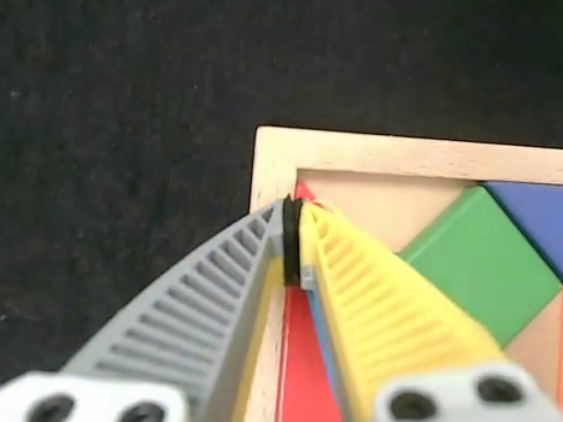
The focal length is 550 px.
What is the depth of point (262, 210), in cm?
12.2
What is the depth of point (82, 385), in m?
0.072
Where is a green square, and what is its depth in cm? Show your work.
Location: (479, 262)
Edge pixels: (438, 218), (536, 314)
Size in pixels = √((536 - 438)² + (314 - 218)²) = 137 px
Real size ≈ 3.7 cm
Depth = focal length × real size / size in pixels = 550 × 3.7 / 137 = 14.9 cm
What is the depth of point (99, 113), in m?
0.138
